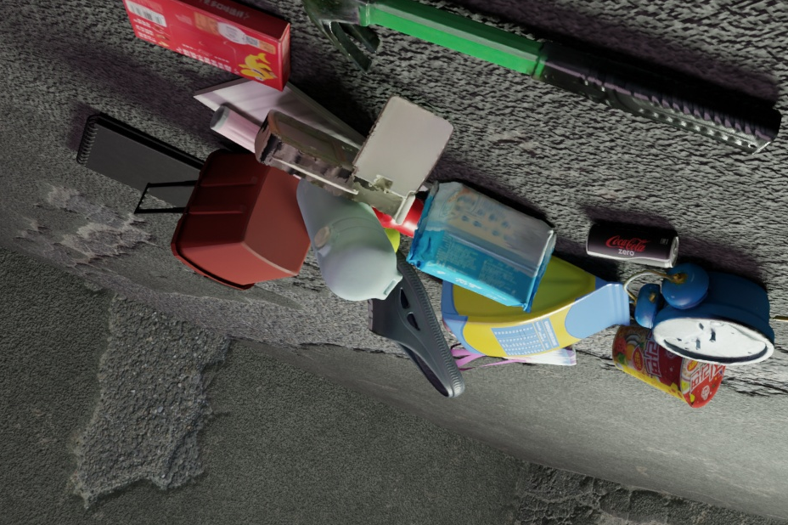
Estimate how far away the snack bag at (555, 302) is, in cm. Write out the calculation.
Edges: (446, 326), (622, 287)
Physical size ≈ 21.4 cm
Size in the image = √((622 - 446)² + (326 - 287)²) = 180 px
Focal length ≈ 780 px
Depth = focal length × physical size / size in the image = 780 × 21.4 / 180 = 92.7 cm
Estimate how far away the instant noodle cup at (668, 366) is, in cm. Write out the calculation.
Edges: (613, 340), (717, 390)
Physical size ≈ 14.3 cm
Size in the image = √((717 - 613)² + (390 - 340)²) = 115 px
Depth = focal length × physical size / size in the image = 780 × 14.3 / 115 = 97.0 cm
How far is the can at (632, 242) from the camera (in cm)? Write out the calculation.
Edges: (588, 235), (678, 251)
Physical size ≈ 8.7 cm
Size in the image = √((678 - 588)² + (251 - 235)²) = 91 px
Depth = focal length × physical size / size in the image = 780 × 8.7 / 91 = 74.6 cm
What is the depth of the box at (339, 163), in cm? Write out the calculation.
Edges: (269, 113), (425, 180)
Physical size ≈ 14.5 cm
Size in the image = √((425 - 269)² + (180 - 113)²) = 170 px
Depth = focal length × physical size / size in the image = 780 × 14.5 / 170 = 66.5 cm
